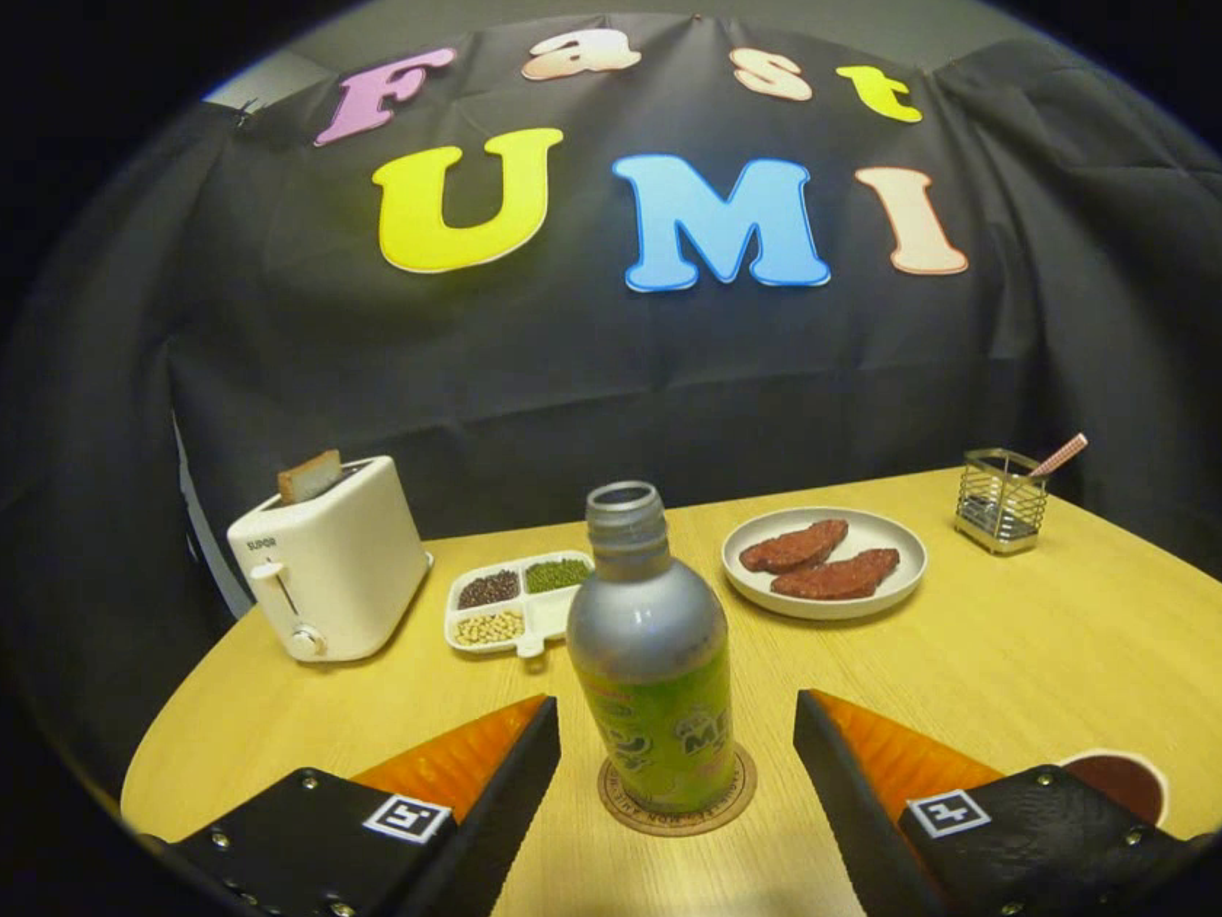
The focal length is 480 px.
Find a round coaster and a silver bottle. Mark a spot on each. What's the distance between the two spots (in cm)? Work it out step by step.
Round coaster: at (681, 823), depth ≈ 19.9 cm
Silver bottle: at (653, 644), depth ≈ 14.9 cm
Difference in the image plane ≈ 13.6 cm
Depth difference = 19.9 - 14.9 = 5.0 cm
Straight-line distance = sqrt(difference in the image plane^2 + depth difference^2) = sqrt(13.6^2 + 5.0^2) = 14.5 cm
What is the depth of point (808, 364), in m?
0.71
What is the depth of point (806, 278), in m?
0.67
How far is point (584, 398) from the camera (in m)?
0.65
